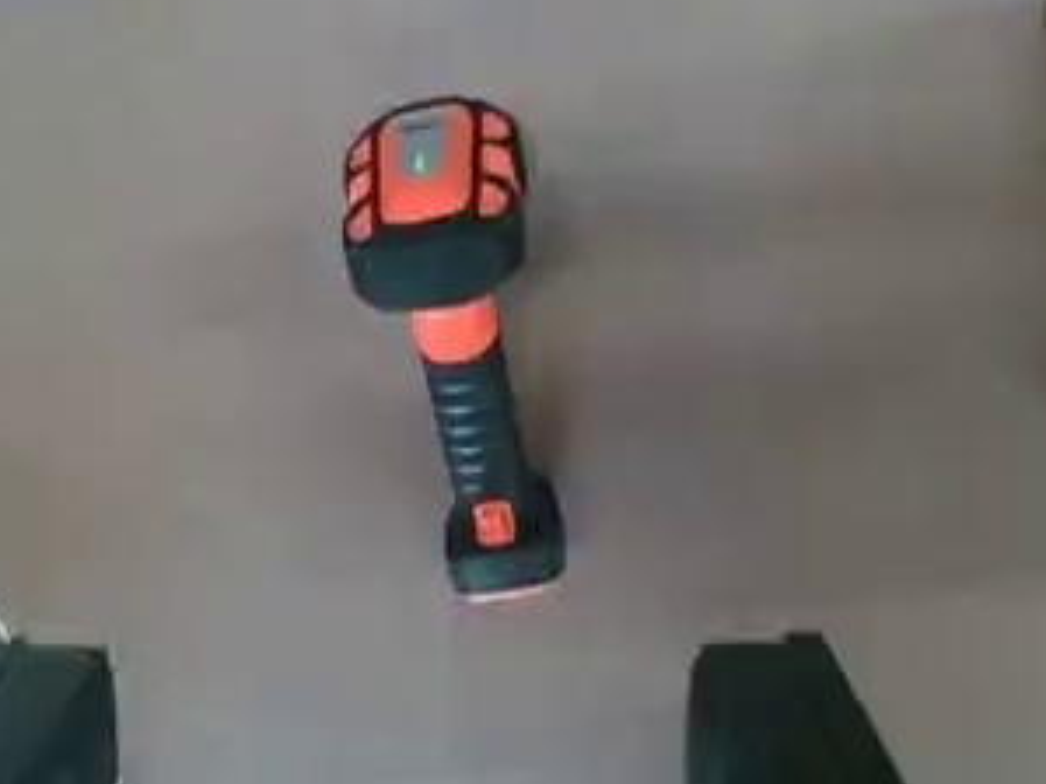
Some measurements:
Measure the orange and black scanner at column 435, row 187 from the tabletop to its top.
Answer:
around 9.8 centimetres
